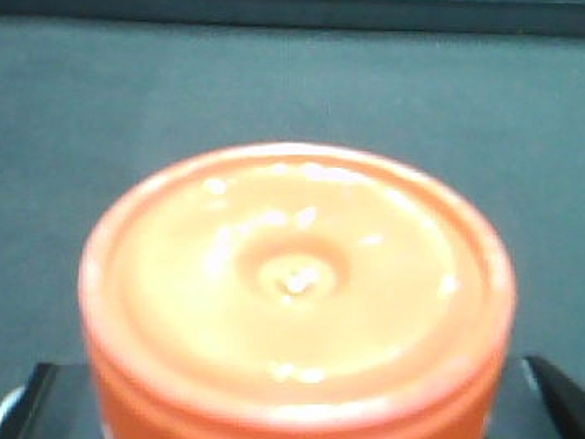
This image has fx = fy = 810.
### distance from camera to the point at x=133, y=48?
Roughly 91 centimetres

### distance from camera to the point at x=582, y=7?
Roughly 97 centimetres

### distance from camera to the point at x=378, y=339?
Roughly 8 centimetres

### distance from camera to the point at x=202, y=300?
Roughly 8 centimetres

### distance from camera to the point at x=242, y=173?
Roughly 10 centimetres

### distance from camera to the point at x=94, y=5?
Roughly 98 centimetres

